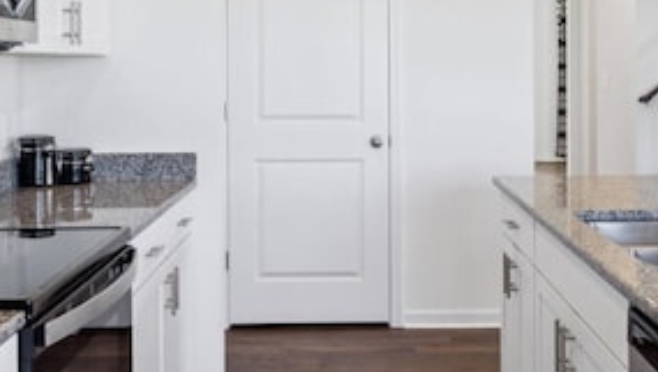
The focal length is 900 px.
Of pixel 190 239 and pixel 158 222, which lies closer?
pixel 158 222

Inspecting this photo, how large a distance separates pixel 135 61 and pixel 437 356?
189 cm

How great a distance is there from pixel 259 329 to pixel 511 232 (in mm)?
1916

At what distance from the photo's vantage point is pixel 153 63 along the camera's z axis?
10.7ft

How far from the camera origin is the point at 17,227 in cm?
235

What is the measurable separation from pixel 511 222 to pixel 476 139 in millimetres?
1625

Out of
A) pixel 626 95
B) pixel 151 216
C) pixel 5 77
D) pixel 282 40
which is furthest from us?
pixel 626 95

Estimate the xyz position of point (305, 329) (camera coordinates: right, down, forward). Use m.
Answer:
(-0.11, 0.71, 4.54)

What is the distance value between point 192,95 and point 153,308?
36.5 inches

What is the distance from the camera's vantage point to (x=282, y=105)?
4.49 meters

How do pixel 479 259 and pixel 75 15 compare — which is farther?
pixel 479 259

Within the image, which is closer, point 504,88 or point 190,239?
point 190,239

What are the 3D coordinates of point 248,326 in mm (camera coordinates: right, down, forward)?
(-402, 702, 4579)

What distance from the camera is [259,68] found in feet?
14.7

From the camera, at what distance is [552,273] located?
235 centimetres

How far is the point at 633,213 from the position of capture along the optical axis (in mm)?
2486

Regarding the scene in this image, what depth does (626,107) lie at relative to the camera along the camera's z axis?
678 cm

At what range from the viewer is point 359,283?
458 centimetres

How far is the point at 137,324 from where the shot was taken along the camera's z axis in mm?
2434

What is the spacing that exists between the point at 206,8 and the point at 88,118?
588 millimetres

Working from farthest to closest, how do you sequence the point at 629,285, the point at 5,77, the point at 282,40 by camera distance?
the point at 282,40 → the point at 5,77 → the point at 629,285

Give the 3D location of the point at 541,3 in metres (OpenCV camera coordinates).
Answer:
(2.89, -2.48, 11.92)

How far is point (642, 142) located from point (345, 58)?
10.6 ft
